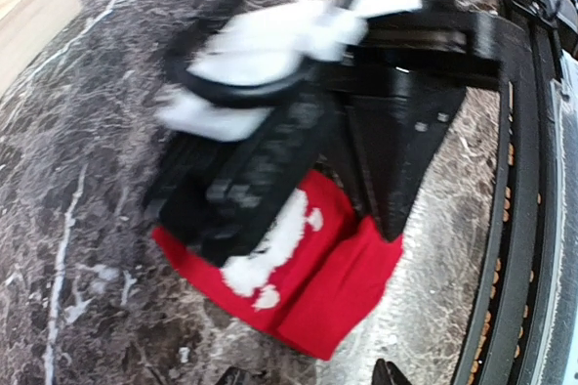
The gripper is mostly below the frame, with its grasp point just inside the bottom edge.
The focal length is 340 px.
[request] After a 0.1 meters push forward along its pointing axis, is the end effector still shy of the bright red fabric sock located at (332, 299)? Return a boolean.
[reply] false
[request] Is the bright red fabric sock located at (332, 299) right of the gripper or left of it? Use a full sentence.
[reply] Relative to the end effector, the bright red fabric sock located at (332, 299) falls on the right.
